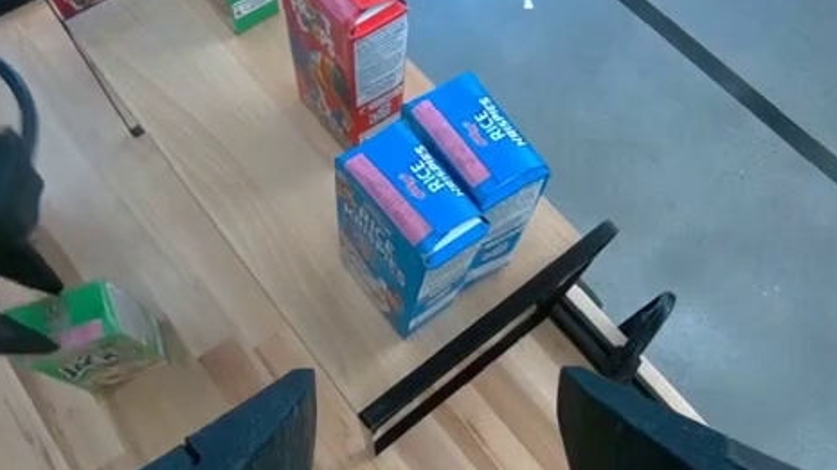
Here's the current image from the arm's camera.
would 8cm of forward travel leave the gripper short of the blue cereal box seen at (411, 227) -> Yes
